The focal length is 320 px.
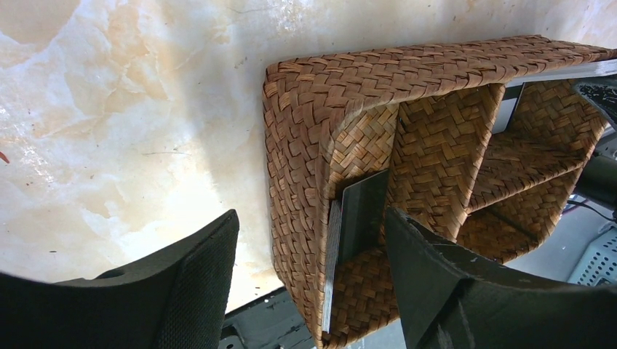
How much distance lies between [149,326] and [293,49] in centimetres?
16.0

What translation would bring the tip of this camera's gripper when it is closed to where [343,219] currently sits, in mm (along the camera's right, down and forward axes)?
(24, 17, 105)

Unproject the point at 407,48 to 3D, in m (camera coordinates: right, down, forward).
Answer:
(0.062, -0.084, 0.209)

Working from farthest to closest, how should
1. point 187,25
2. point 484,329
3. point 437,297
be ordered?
point 187,25 > point 437,297 > point 484,329

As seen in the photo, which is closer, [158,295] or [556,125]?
[158,295]

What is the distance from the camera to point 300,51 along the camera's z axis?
18.6 cm

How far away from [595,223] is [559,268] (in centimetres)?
12.4

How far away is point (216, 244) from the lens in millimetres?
110

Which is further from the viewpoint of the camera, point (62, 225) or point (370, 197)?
point (370, 197)

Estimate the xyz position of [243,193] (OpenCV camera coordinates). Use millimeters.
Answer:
(-49, 13, 217)

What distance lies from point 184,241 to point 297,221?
8.3 centimetres

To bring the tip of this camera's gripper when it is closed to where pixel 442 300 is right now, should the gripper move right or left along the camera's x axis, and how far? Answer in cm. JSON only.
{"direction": "right", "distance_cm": 3.4}

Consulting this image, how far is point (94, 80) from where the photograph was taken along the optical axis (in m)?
0.147

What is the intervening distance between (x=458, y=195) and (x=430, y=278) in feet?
0.442

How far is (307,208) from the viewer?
161 millimetres

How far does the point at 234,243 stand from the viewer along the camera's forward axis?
13.9 centimetres

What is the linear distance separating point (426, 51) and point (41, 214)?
0.783 feet

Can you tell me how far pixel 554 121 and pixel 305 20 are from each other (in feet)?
0.816

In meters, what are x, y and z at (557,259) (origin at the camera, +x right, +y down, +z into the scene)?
(0.513, 0.178, 0.652)

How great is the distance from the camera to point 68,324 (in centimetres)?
4.8

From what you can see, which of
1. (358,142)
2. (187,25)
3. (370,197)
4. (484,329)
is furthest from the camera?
(370,197)

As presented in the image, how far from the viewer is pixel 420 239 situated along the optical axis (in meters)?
0.104

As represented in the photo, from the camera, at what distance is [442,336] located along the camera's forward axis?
83mm

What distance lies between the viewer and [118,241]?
19.2 centimetres

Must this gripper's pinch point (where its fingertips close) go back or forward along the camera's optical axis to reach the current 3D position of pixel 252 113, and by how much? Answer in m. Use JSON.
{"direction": "forward", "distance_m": 0.042}

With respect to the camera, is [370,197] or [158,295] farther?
[370,197]

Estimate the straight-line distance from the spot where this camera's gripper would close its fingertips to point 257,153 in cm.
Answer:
7.6
